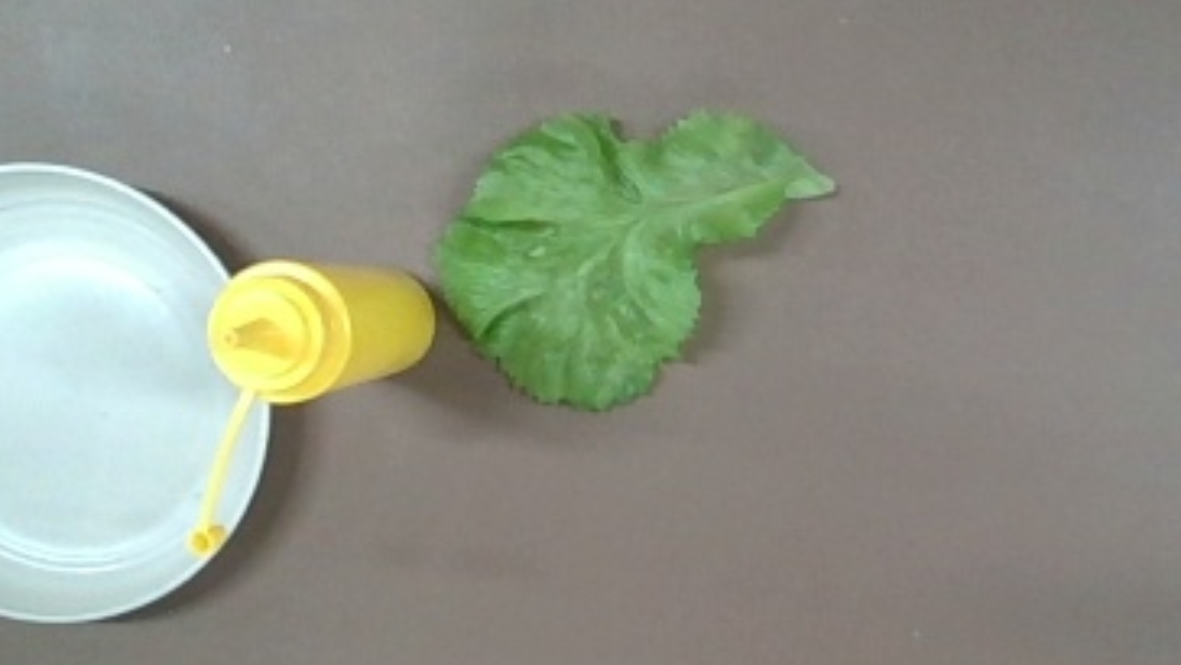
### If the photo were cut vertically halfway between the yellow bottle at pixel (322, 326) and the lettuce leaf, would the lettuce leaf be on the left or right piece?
right

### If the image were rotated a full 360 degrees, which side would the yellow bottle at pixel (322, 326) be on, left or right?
left

